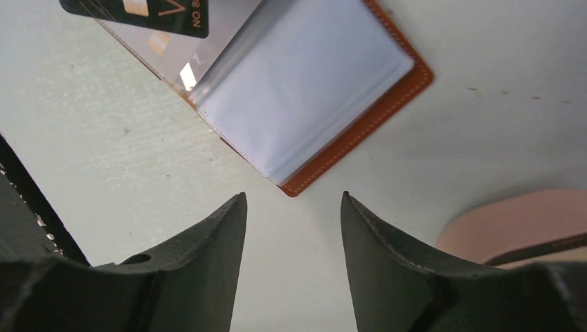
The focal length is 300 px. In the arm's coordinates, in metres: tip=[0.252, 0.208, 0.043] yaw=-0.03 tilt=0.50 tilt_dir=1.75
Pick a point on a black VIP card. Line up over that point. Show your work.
Black VIP card: pixel (178, 16)
Going straight down, the gripper lands at: (298, 173)
Error right in the picture ≈ -0.041 m
Error up in the picture ≈ 0.082 m
Picture right, in the arm's axes = (cos(yaw), sin(yaw)) = (cos(-0.03), sin(-0.03)) = (1.000, -0.030)
Picture up, in the arm's axes = (-sin(yaw), cos(yaw)) = (0.030, 1.000)
Move = error right × picture right + error up × picture up = -0.041 × (1.000, -0.030) + 0.082 × (0.030, 1.000) = (-0.039, 0.083) m
New position = tip + move = (0.252, 0.208) + (-0.039, 0.083) = (0.213, 0.291) m
Length of the move = √((-0.039)² + 0.083²) = 0.092 m
Lined up to begin with (within 0.02 m)? 0.092 ≥ 0.02, so no
